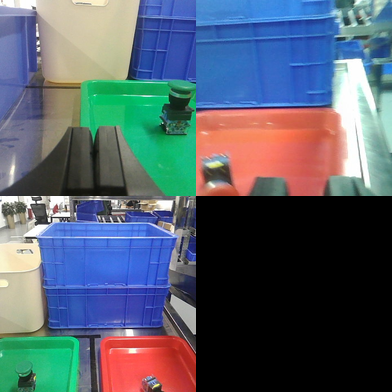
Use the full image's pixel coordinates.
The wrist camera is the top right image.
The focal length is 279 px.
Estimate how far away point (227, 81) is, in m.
0.533
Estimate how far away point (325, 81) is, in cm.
50.7
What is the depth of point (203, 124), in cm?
45.0
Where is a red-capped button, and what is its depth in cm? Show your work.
Position in the image: (217, 187)
Edges: (203, 186), (236, 190)
Size in pixels = sqrt((236 - 203)^2 + (190 - 186)^2) = 33 px
Actual size ≈ 3.1 cm
Depth = focal length * actual size / size in pixels = 279 * 3.1 / 33 = 26.2 cm
